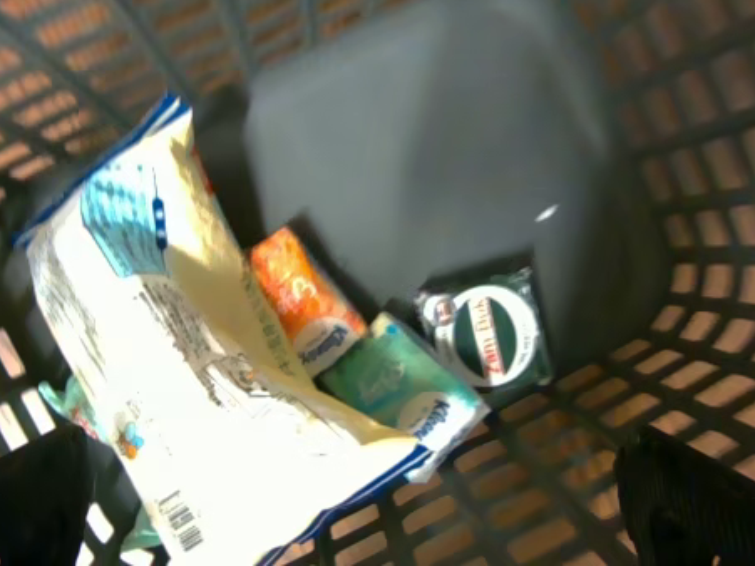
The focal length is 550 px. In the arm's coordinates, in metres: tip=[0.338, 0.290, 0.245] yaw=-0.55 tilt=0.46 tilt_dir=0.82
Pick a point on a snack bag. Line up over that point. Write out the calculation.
Snack bag: pixel (322, 322)
Going straight down, the gripper lands at: (311, 327)
Offset right in the picture ~ 0.006 m
Offset up in the picture ~ 0.002 m
Picture right, in the arm's axes = (cos(yaw), sin(yaw)) = (cos(-0.55), sin(-0.55)) = (0.853, -0.523)
Picture up, in the arm's axes = (-sin(yaw), cos(yaw)) = (0.523, 0.853)
Move = offset right * picture right + offset up * picture up = 0.006 * (0.853, -0.523) + 0.002 * (0.523, 0.853) = (0.006, -0.001) m
New position = tip + move = (0.338, 0.290) + (0.006, -0.001) = (0.344, 0.289) m
Distance to move = sqrt(0.006**2 + (-0.001)**2) = 0.006 m
Lined up before moving (within 0.02 m)? 0.006 < 0.02, so yes
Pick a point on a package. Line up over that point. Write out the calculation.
Package: pixel (251, 454)
Going straight down, the gripper lands at: (311, 327)
Offset right in the picture ~ -0.026 m
Offset up in the picture ~ -0.044 m
Picture right, in the arm's axes = (cos(yaw), sin(yaw)) = (cos(-0.55), sin(-0.55)) = (0.853, -0.523)
Picture up, in the arm's axes = (-sin(yaw), cos(yaw)) = (0.523, 0.853)
Move = offset right * picture right + offset up * picture up = -0.026 * (0.853, -0.523) + (-0.044) * (0.523, 0.853) = (-0.045, -0.024) m
New position = tip + move = (0.338, 0.290) + (-0.045, -0.024) = (0.293, 0.266) m
Distance to move = sqrt((-0.045)**2 + (-0.024)**2) = 0.051 m
Lined up before moving (within 0.02 m)? 0.051 >= 0.02, so no
